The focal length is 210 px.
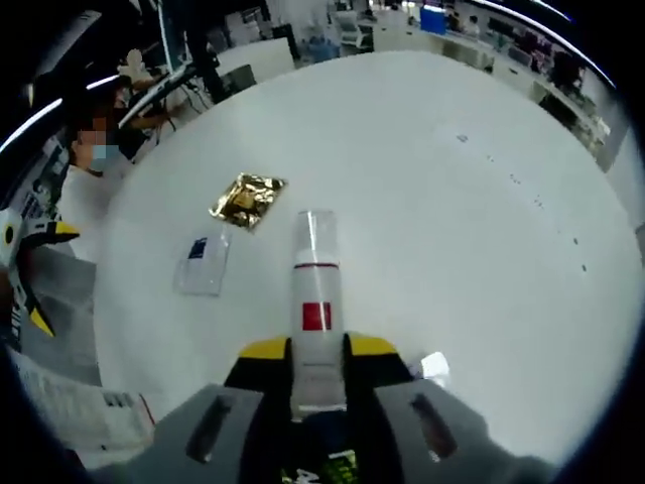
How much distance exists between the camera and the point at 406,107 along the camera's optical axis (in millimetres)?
243

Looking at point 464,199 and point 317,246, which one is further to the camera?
point 464,199

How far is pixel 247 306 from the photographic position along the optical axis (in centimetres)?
14.6

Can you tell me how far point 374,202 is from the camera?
17.0 centimetres

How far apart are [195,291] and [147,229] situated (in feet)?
0.503

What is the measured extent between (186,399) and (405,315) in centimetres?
18.6

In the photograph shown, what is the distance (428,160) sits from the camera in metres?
0.184

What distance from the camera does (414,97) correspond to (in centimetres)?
25.9

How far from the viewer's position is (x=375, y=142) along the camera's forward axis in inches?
8.23

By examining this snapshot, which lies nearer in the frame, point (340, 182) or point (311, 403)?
point (311, 403)

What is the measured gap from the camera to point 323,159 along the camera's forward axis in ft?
0.682

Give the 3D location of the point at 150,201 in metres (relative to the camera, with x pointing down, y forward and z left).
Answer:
(-0.063, 0.252, 0.269)

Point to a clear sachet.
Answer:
[204, 264]

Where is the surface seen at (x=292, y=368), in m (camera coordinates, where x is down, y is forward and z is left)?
(0.066, 0.094, 0.014)

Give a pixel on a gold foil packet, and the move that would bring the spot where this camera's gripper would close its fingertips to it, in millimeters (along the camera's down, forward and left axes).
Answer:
(248, 199), offset (-97, 72, 83)

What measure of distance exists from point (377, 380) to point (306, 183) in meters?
0.172

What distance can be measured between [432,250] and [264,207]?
0.485ft

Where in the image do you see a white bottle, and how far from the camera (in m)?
(314, 301), 0.107 m

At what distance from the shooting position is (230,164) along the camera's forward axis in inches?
9.42

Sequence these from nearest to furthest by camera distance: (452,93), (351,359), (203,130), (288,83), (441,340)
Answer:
(351,359)
(441,340)
(452,93)
(203,130)
(288,83)
